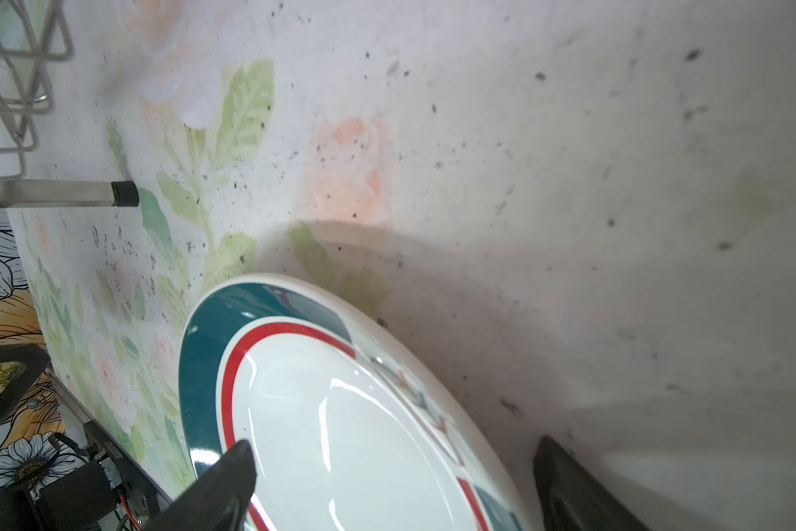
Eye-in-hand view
Which half of the photo could you skip when looking for the part of the dish rack seen at (17, 44), left or right?
A) right
B) left
Answer: A)
Which side edge of the frame is the dish rack seen at (17, 44) closest to: left or right?
A) right
B) left
Answer: B)
